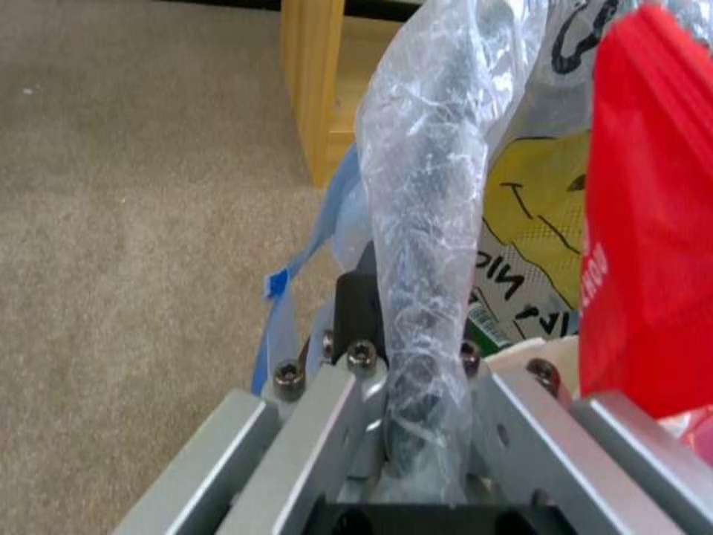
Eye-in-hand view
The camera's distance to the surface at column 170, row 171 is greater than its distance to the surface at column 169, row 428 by 8.7in.
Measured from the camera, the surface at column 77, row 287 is 18.8in away.
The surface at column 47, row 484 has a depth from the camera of 14.0in.
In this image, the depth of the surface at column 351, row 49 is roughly 32.3in.
